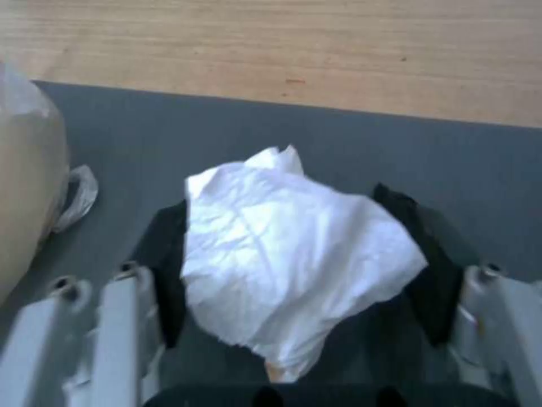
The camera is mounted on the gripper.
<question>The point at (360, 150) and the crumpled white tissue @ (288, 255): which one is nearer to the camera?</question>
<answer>It's the crumpled white tissue @ (288, 255).</answer>
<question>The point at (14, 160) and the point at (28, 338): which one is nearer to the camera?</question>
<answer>It's the point at (28, 338).</answer>
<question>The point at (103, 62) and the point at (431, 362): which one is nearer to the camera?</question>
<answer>It's the point at (431, 362).</answer>
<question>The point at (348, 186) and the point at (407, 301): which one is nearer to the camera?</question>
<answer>It's the point at (407, 301).</answer>
